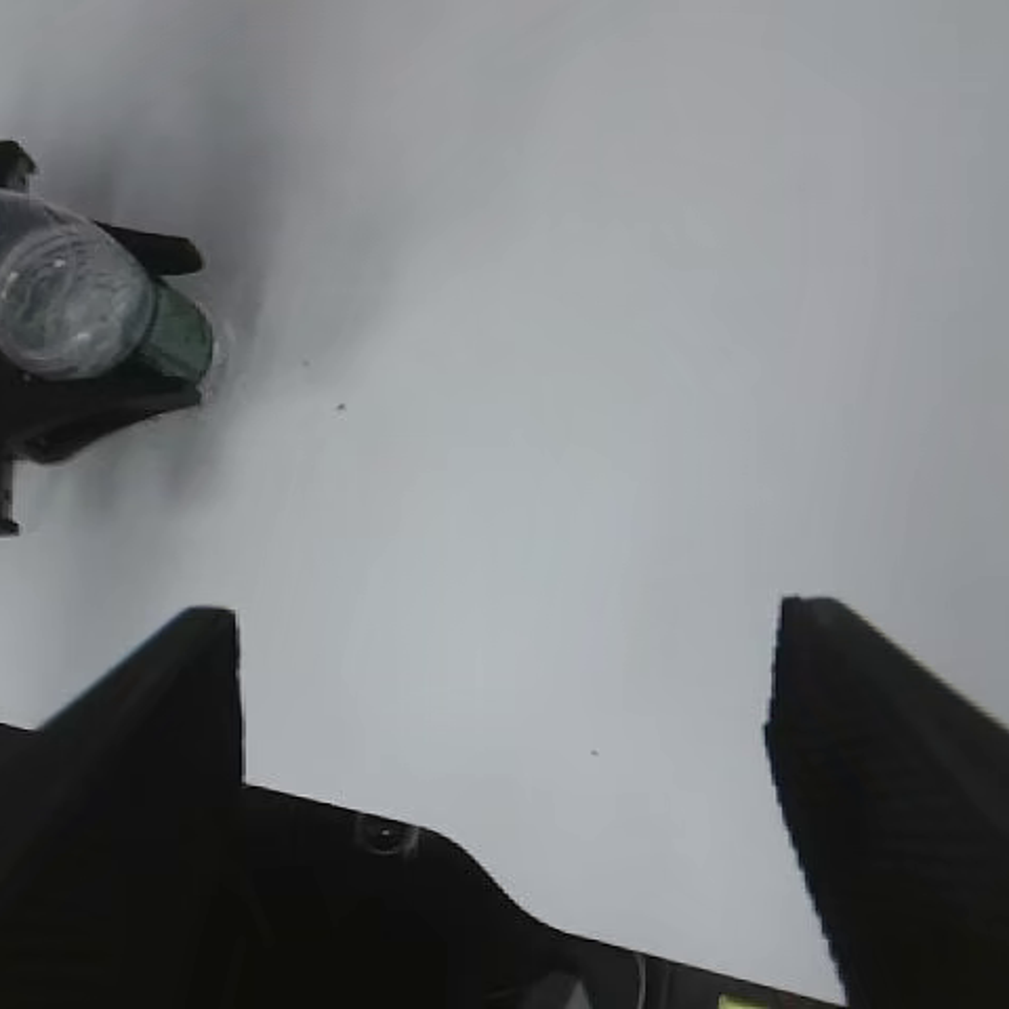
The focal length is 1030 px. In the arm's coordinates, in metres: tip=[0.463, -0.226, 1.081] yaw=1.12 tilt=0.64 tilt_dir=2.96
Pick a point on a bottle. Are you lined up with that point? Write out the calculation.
Bottle: pixel (66, 295)
Where the gripper would land, going straight down: (641, 668)
Gap right in the picture ≈ -0.188 m
Gap up in the picture ≈ 0.130 m
Picture right, in the arm's axes = (cos(yaw), sin(yaw)) = (cos(1.12), sin(1.12)) = (0.436, 0.900)
Picture up, in the arm's axes = (-sin(yaw), cos(yaw)) = (-0.900, 0.436)
Move = gap right × picture right + gap up × picture up = -0.188 × (0.436, 0.900) + 0.130 × (-0.900, 0.436) = (-0.199, -0.113) m
Goal = tip + move = (0.463, -0.226) + (-0.199, -0.113) = (0.264, -0.339) m
Distance to move = √((-0.199)² + (-0.113)²) = 0.229 m
Lined up (within 0.02 m)? 0.229 ≥ 0.02, so no
